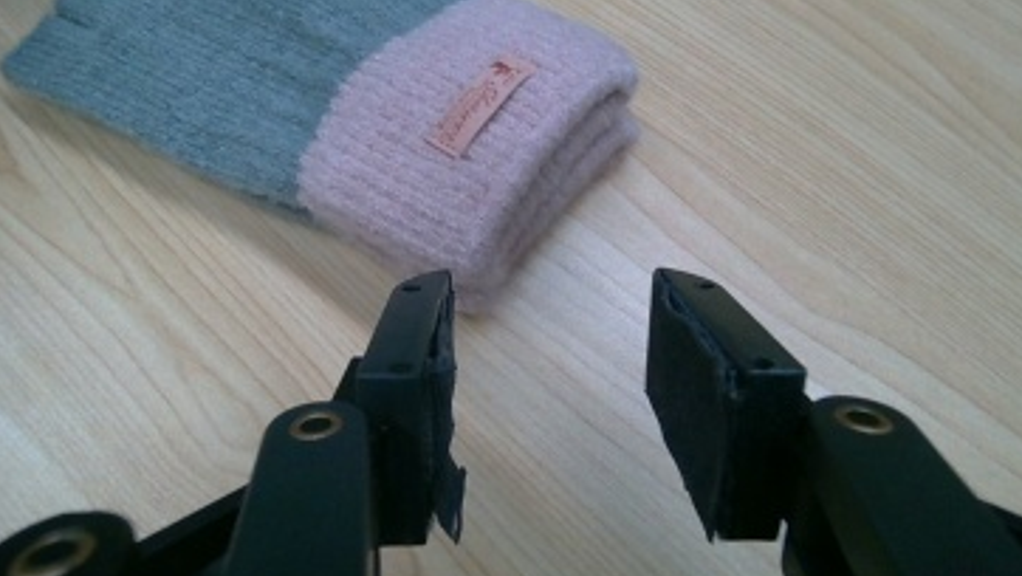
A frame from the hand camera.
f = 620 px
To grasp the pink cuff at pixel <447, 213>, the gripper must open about eight centimetres.
